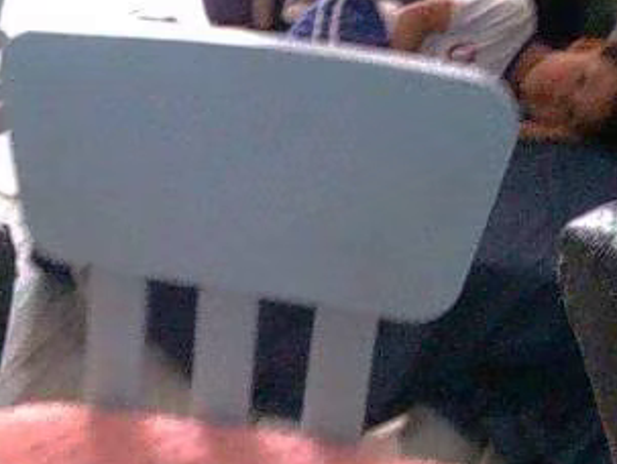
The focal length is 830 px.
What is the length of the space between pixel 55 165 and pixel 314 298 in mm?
213

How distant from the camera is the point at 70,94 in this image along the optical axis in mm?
570

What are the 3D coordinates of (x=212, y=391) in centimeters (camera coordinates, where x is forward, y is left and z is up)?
(66.0, 7.7, -12.6)

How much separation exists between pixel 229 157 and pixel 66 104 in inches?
4.83

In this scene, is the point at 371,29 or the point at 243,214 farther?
the point at 371,29

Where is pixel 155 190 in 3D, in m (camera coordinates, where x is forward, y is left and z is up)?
(0.593, 0.111, 0.030)

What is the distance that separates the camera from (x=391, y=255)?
0.591 m

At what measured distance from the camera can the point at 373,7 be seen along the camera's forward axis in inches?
50.84

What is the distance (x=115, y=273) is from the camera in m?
0.632

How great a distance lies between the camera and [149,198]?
23.47 inches

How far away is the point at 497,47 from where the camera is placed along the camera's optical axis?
1.312 m

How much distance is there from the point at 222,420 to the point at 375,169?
24.4 cm

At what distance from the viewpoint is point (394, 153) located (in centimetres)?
55.9

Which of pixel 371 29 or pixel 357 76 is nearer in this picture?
pixel 357 76

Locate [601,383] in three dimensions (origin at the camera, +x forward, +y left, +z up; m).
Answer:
(0.106, -0.035, -0.018)

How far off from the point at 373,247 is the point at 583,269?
1.595 ft

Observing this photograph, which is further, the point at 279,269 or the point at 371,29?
the point at 371,29

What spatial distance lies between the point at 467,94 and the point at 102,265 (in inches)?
11.63

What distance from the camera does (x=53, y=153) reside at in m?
0.591

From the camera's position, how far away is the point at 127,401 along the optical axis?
0.671 meters

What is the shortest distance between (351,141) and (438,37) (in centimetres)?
79.2
